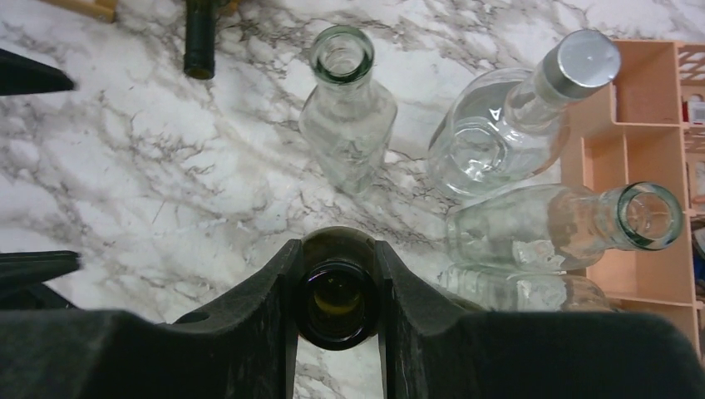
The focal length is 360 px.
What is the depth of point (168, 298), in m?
0.404
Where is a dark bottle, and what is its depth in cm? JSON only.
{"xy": [336, 294], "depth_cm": 12.7}
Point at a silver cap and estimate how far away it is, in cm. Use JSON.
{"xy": [584, 61], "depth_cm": 18.3}
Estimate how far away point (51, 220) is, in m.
0.417
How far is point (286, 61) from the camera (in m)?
0.435
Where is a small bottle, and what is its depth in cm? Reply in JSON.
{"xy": [564, 240], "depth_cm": 19.8}
